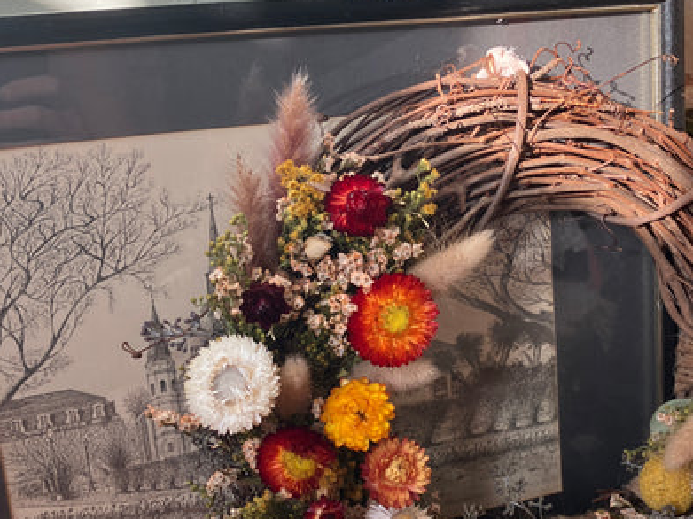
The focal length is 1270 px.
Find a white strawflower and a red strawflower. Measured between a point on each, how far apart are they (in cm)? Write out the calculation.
White strawflower: pixel (231, 385), depth ≈ 68.0 cm
Red strawflower: pixel (392, 319), depth ≈ 69.5 cm
Gap across the image ≈ 9.2 cm
Depth gap = 69.5 − 68.0 = 1.5 cm
Total distance = √(gap across the image² + depth gap²) = √(9.2² + 1.5²) = 9.3 cm
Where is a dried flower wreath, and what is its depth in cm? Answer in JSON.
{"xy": [369, 337], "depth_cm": 69.8}
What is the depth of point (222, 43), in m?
0.718
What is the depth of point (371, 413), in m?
0.698
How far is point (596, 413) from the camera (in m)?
0.854
